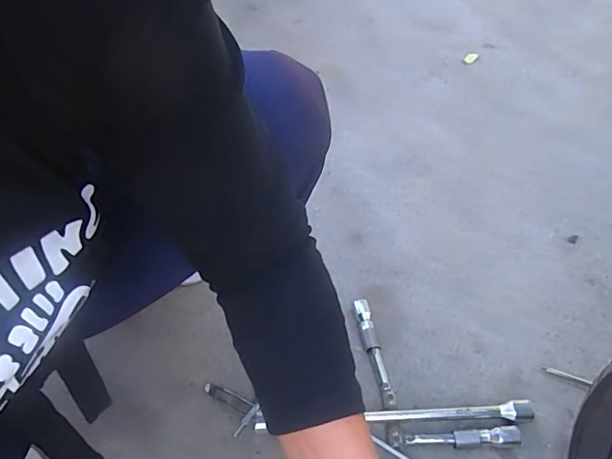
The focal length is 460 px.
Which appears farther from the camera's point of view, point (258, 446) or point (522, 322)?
point (522, 322)

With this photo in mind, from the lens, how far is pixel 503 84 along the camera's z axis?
1.002 metres

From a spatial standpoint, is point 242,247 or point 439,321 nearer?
point 242,247

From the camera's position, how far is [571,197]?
2.599ft

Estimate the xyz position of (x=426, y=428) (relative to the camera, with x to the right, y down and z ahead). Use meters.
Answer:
(0.149, 0.248, 0.547)

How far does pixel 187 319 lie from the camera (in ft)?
2.262

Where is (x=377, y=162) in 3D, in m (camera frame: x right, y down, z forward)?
(0.131, -0.116, 0.867)

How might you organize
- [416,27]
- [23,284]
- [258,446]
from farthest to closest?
1. [416,27]
2. [258,446]
3. [23,284]

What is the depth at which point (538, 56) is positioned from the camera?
106.6 centimetres

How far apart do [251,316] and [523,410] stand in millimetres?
392

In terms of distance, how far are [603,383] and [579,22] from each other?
99.4 centimetres

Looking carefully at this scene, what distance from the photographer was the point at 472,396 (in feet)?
1.895

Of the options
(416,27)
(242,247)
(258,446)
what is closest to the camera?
(242,247)

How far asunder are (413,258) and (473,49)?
0.593 metres

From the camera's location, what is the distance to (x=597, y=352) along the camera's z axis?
615mm

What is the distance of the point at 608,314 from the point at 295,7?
1042 millimetres

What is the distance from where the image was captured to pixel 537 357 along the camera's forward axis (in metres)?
0.609

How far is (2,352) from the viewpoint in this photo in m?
0.227

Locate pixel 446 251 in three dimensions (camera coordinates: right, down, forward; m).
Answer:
(0.222, 0.038, 0.729)

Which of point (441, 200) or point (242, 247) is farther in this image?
point (441, 200)

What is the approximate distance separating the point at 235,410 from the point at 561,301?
0.491 metres

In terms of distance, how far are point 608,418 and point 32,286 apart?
514 mm

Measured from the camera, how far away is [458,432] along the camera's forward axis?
0.536 meters
